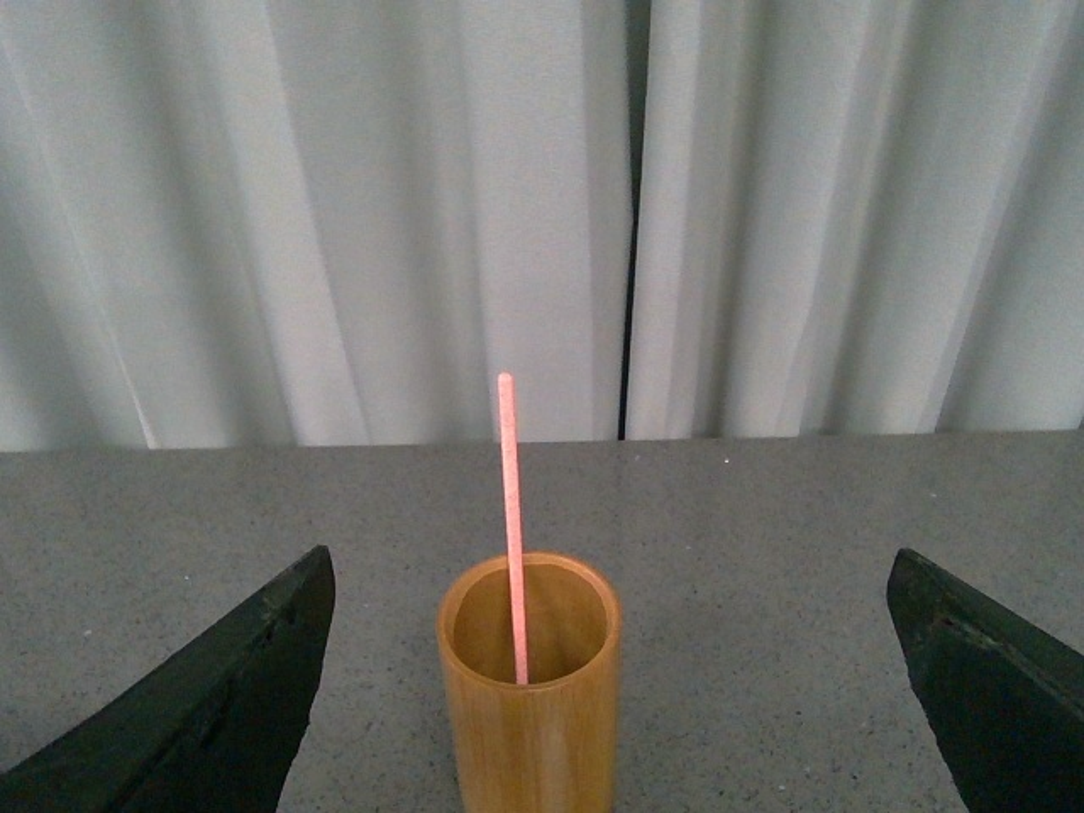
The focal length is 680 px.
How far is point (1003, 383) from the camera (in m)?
0.653
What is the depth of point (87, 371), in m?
0.646
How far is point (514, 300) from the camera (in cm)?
58.3
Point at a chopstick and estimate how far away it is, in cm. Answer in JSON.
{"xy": [512, 517], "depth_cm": 31.3}
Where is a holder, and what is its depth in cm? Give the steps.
Pixel: (529, 695)
Opposite edges: (446, 682), (617, 682)
Apparent size = 617 - 446 = 171 px
Real size ≈ 7.1 cm
Depth = focal length * real size / apparent size = 680 * 7.1 / 171 = 28.2 cm
